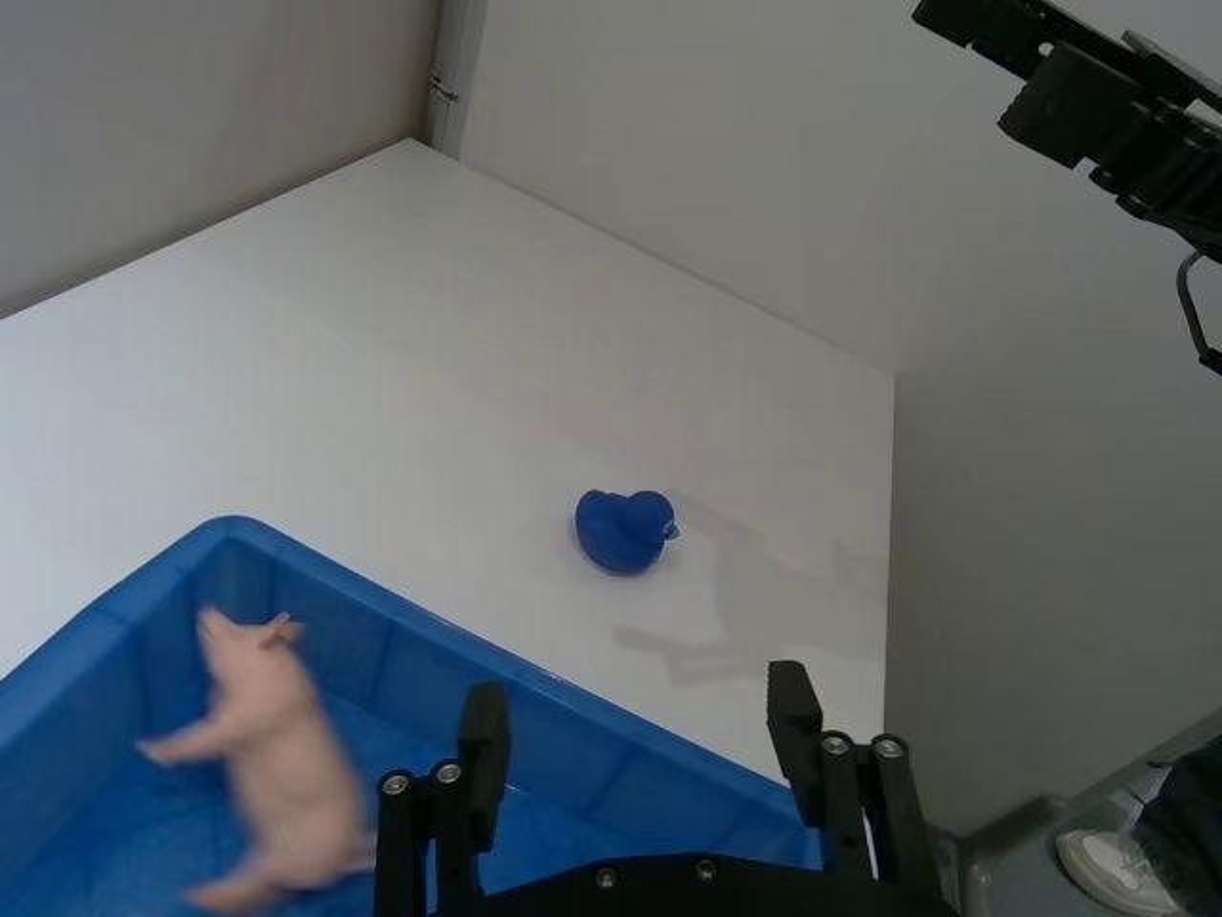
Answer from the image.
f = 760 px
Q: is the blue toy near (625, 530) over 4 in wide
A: nope
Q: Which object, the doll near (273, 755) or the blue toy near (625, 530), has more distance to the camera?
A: The blue toy, it's more distant.
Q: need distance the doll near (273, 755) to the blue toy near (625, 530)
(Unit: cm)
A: Estimated: 19.0 cm.
